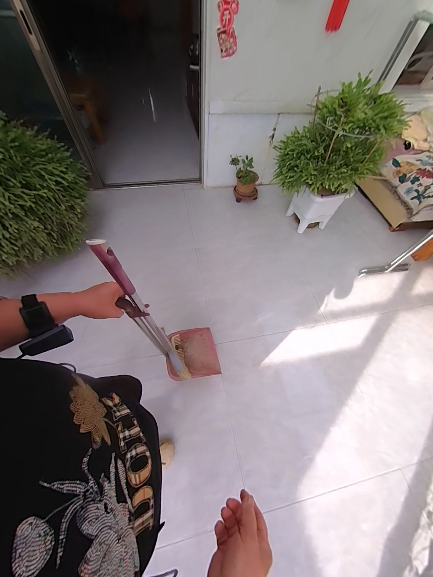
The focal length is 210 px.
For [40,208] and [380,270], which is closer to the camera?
[40,208]

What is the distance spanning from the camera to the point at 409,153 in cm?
187.3

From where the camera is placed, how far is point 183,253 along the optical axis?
1.748 m

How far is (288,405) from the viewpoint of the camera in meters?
1.186

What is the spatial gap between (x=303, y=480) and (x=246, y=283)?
114.4 cm

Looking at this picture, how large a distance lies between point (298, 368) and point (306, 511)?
0.630 meters

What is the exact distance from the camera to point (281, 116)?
1.697m

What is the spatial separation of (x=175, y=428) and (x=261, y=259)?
131.0cm

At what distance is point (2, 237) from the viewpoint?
1.144 meters

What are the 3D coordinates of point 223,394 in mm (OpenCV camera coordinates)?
(40, 594, 1187)

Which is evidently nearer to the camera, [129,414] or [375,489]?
[129,414]

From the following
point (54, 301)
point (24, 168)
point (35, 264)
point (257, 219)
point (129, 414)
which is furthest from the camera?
point (257, 219)

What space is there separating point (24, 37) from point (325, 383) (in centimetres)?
273.6

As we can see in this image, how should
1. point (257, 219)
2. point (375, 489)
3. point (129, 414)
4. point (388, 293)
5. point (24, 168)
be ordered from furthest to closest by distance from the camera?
point (257, 219)
point (388, 293)
point (24, 168)
point (375, 489)
point (129, 414)

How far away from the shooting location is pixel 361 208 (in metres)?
2.119

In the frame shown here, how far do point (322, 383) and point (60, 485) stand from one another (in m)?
1.382

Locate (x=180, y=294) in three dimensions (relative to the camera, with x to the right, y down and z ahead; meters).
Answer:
(-0.266, 0.049, 1.587)

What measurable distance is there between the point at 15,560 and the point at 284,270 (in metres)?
1.763

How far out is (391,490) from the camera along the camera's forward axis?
3.380 feet

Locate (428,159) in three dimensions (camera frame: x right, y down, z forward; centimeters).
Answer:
(188.1, -114.8, 188.0)

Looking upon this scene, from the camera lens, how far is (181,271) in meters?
1.686

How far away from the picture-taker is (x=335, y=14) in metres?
1.292
